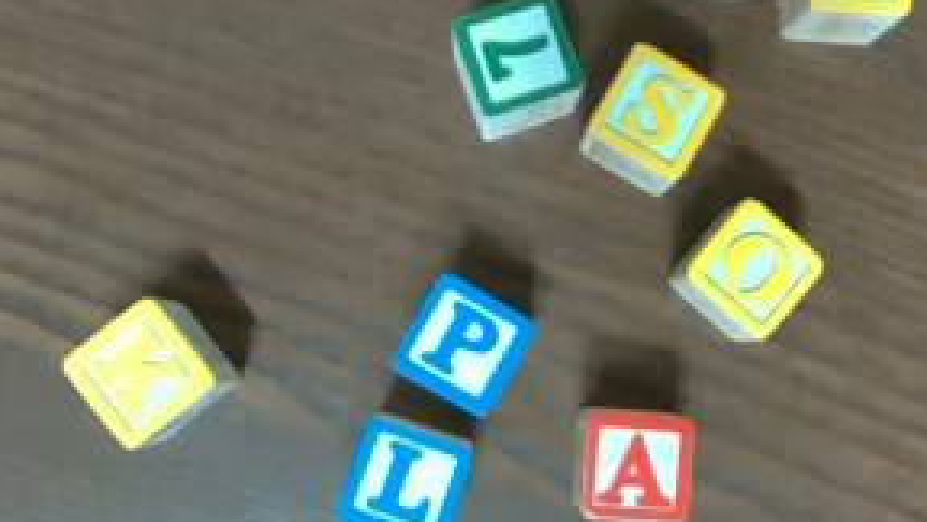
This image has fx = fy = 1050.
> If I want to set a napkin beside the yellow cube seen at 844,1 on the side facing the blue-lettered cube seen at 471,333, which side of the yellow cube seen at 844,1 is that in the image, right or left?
left
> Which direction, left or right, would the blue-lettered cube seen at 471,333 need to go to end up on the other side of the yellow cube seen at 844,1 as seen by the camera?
right
